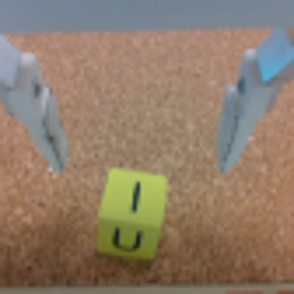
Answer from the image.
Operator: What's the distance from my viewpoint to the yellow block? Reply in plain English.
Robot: The yellow block sits about 189 mm away.
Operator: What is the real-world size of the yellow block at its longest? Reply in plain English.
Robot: It measures roughly 44 mm.
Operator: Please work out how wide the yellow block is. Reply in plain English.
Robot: I'd estimate 31 mm.
